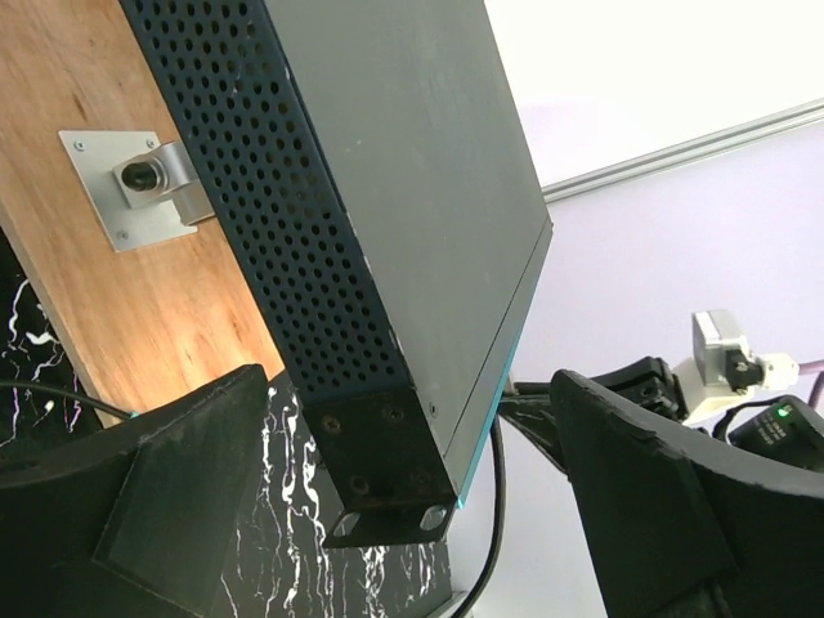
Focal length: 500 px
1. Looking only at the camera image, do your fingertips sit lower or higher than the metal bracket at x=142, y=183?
Lower
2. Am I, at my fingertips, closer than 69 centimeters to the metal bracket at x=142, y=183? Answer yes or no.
Yes
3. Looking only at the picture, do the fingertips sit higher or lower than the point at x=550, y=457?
Higher
